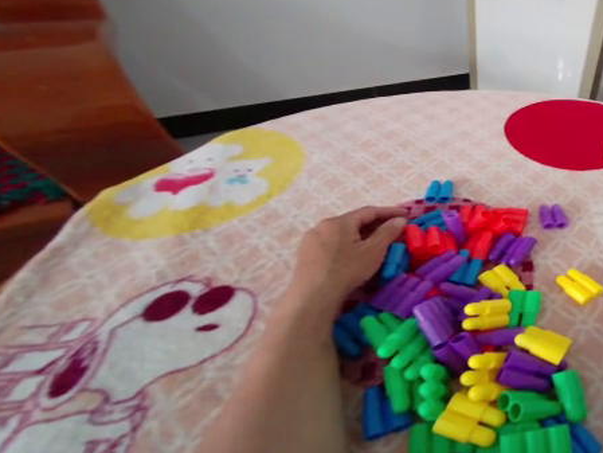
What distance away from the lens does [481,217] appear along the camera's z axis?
419 mm

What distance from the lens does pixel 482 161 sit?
0.539 m

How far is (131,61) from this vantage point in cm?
140.1

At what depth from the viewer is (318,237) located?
16.44 inches

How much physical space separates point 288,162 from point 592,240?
38.9 cm

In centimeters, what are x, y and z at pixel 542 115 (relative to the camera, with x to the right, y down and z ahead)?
(31.2, -22.0, 58.7)

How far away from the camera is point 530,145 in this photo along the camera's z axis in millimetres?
540

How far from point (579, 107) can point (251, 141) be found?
0.467m

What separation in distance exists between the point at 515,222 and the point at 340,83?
1.227 meters

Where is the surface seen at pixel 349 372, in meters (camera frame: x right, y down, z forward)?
(0.034, 0.149, 0.394)

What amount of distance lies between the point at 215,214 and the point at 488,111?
1.246ft

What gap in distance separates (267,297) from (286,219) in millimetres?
118

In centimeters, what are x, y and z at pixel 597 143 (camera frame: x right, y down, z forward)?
(36.1, -14.6, 50.8)

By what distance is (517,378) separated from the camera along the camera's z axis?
30.9cm

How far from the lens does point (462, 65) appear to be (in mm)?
1377

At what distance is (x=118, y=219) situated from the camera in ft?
2.040

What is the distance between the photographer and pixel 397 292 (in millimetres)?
399
